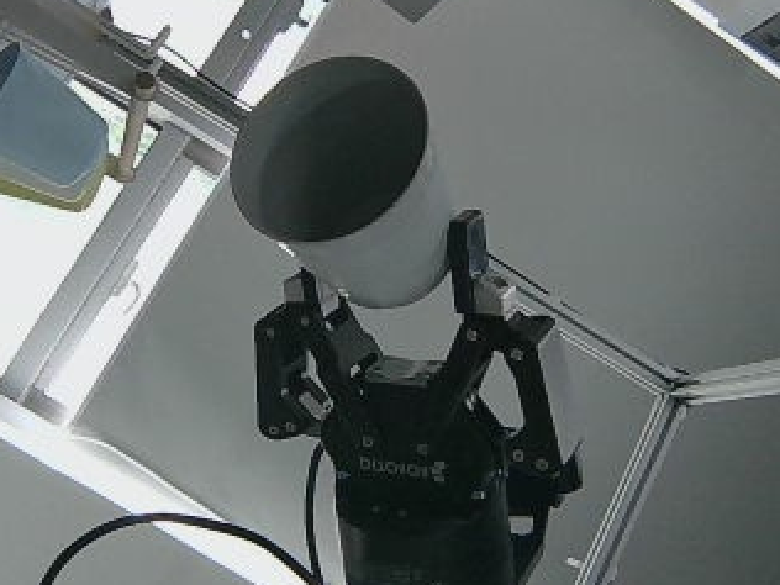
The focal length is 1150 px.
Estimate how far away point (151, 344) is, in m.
2.603
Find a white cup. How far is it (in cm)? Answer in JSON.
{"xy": [336, 176], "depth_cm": 47.4}
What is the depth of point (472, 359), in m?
0.512
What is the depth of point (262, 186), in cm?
47.7
